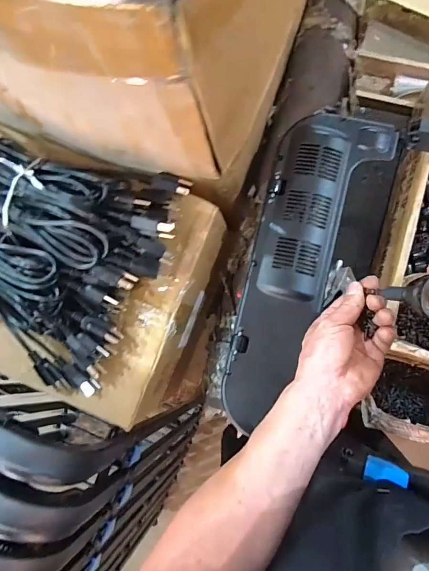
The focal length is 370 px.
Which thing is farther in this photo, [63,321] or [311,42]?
[311,42]

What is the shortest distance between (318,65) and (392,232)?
303mm

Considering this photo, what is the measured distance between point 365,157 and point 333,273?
0.18 metres

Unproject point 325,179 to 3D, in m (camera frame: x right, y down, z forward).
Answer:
(0.161, -0.152, 0.527)

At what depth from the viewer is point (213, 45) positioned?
1.048ft

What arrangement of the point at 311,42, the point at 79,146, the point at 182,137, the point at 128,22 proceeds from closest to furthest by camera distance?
the point at 128,22 < the point at 182,137 < the point at 79,146 < the point at 311,42

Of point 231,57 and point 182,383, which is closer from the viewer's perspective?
point 231,57

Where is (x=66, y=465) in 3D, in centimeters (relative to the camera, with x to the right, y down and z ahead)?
(-17.3, 21.4, 45.8)

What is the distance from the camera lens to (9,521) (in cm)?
43.8

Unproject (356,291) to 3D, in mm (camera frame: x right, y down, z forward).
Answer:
(164, 7, 414)

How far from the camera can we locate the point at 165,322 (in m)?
0.53

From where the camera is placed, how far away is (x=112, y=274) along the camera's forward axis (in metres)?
0.49

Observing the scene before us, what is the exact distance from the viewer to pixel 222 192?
0.57m

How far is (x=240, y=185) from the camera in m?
0.60

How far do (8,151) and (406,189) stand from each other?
23.58 inches

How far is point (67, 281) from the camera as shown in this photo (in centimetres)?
51.3

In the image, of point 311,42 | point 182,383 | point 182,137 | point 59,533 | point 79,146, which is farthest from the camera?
point 182,383

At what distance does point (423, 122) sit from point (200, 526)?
56.7cm

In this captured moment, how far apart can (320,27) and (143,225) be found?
0.46 metres

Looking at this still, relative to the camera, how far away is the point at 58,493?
49.5cm

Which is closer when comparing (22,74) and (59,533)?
(22,74)

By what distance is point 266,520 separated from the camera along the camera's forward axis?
1.156 feet

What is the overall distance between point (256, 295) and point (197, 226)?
13.0cm
